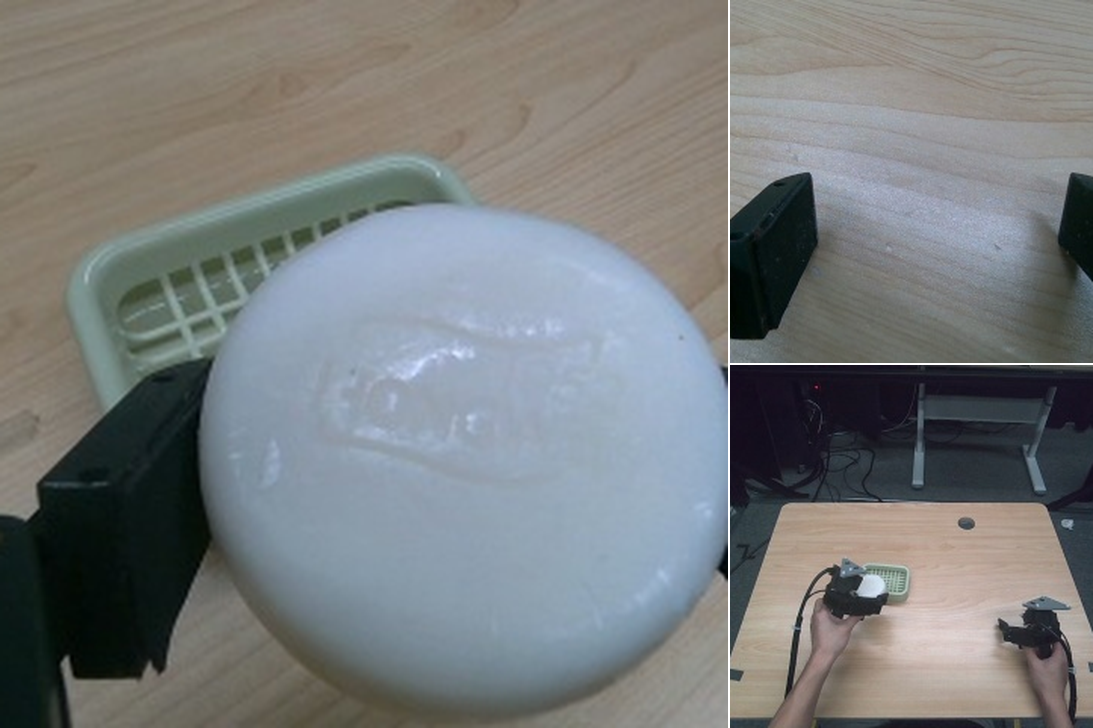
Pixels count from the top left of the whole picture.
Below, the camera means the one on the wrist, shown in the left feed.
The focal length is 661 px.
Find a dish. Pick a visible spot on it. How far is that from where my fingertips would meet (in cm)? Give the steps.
Where the fingertips would meet: at (441, 408), depth ≈ 11.4 cm
Dish: at (183, 289), depth ≈ 19.6 cm
Ahead = object depth - fingertip depth = 19.6 - 11.4 = 8.2 cm
Right of the fingertips ≈ -7.0 cm
Down from the fingertips ≈ -3.0 cm
Total distance = √(ahead² + right² + down²) = √(8.2² + (-7.0)² + (-3.0)²) = 11.2 cm
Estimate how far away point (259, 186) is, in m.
0.24
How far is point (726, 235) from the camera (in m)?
0.25
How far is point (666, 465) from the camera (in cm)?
7.1
